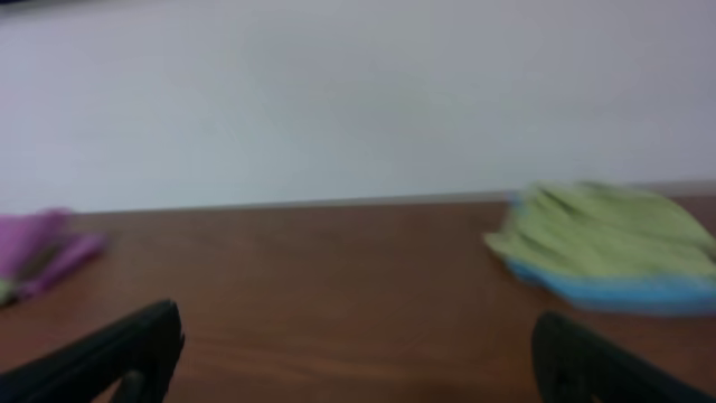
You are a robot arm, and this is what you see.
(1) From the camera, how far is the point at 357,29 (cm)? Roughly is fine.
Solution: The point at 357,29 sits about 54cm away.
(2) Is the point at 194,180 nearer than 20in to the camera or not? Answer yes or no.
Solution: No
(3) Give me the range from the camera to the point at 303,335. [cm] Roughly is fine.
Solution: Roughly 38cm from the viewpoint.
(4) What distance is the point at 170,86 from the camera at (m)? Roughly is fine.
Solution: Somewhere near 0.61m.
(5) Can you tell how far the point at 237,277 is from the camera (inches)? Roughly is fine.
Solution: That's 19in.
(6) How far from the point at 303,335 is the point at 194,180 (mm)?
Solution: Estimated: 443mm.
